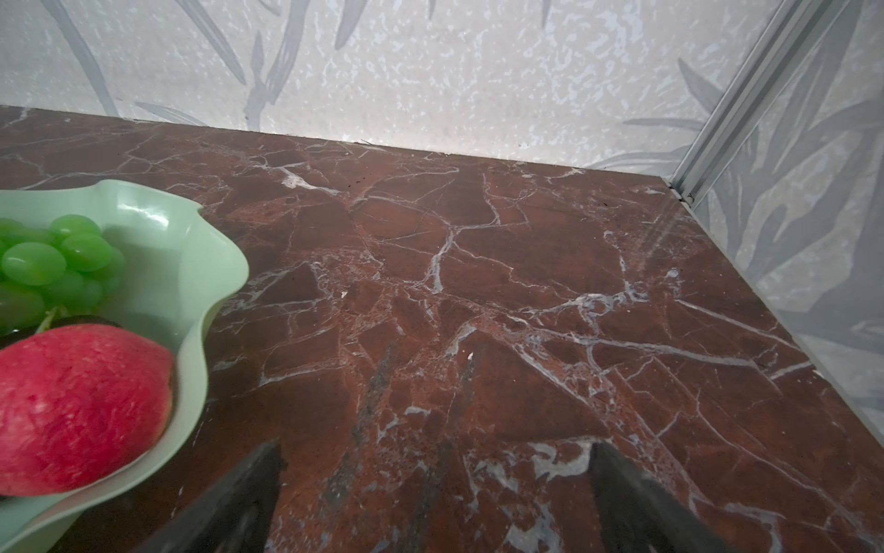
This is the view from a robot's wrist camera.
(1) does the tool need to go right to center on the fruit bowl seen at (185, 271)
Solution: no
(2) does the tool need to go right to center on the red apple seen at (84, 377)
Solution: no
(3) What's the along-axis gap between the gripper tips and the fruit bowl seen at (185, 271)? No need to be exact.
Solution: ~11 cm
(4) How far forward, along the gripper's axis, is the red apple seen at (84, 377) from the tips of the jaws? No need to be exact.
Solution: ~2 cm
